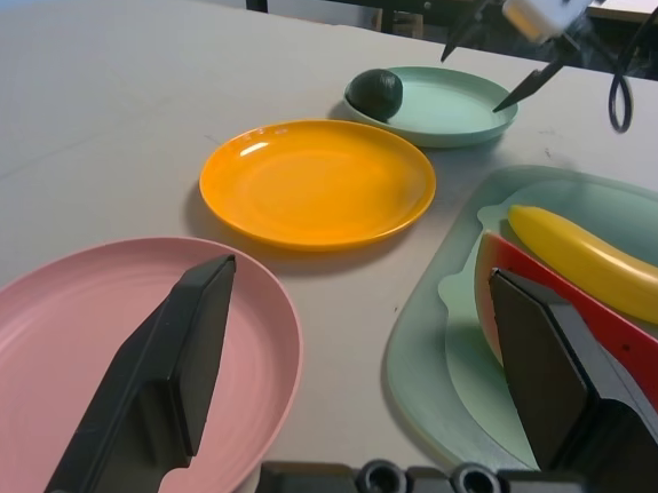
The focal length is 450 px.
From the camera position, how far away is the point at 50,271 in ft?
0.956

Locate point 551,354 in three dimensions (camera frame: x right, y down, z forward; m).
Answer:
(0.046, 0.022, 0.092)

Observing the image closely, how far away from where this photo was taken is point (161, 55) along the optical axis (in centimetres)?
68.2

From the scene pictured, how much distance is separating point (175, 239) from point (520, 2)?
1.035ft

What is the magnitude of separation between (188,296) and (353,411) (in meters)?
0.171

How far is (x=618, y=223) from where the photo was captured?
1.220ft

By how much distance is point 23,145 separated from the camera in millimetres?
472

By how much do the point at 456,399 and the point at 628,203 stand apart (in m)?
0.272

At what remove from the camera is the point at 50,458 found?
0.216 meters

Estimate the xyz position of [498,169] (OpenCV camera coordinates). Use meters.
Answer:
(0.163, -0.074, 0.436)

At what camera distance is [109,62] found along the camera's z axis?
0.659 meters

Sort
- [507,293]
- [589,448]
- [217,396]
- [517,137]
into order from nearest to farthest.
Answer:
1. [589,448]
2. [507,293]
3. [217,396]
4. [517,137]

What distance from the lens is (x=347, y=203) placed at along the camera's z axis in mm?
388

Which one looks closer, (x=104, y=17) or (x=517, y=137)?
(x=517, y=137)

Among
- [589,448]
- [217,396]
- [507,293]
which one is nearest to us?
[589,448]

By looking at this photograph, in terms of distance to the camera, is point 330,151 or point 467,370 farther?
point 330,151

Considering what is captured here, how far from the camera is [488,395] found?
0.814 ft

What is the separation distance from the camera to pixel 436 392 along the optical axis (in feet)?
0.820

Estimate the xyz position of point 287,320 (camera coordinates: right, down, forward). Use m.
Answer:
(-0.024, 0.043, 0.260)

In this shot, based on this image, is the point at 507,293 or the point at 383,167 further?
the point at 383,167

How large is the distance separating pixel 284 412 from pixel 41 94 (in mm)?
567

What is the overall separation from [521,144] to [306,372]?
355 mm

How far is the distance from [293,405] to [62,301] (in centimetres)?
16.9
